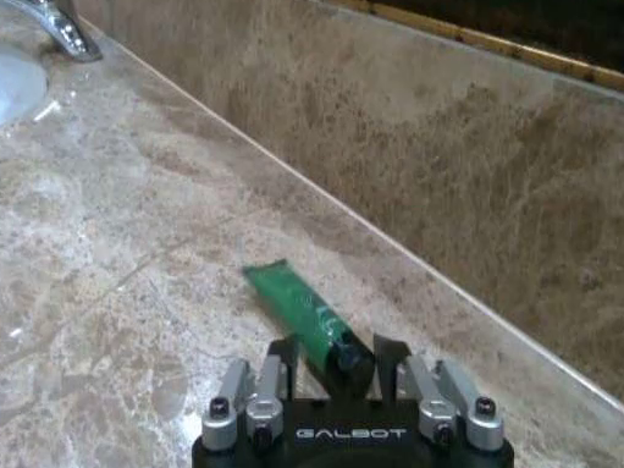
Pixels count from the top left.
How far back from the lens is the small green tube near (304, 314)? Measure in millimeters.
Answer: about 236 millimeters
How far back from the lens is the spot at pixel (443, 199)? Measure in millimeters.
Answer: about 271 millimeters
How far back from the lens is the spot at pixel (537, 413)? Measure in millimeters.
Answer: about 212 millimeters
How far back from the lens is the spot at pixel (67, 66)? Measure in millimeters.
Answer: about 584 millimeters
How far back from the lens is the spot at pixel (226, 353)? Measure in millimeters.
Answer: about 235 millimeters
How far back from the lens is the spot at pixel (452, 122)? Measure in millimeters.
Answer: about 256 millimeters
